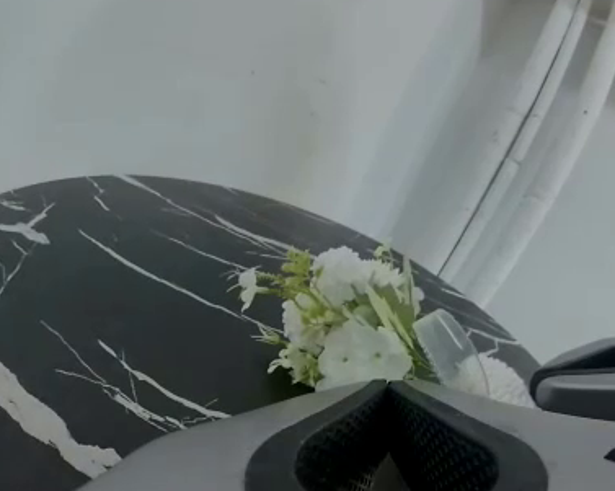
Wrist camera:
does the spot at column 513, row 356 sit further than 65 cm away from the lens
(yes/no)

no

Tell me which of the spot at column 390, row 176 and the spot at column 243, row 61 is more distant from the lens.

the spot at column 390, row 176

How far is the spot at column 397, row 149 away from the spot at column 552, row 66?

58.0 cm

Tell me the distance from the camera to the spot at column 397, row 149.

76.3 cm

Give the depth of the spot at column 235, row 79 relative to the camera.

42.3 cm

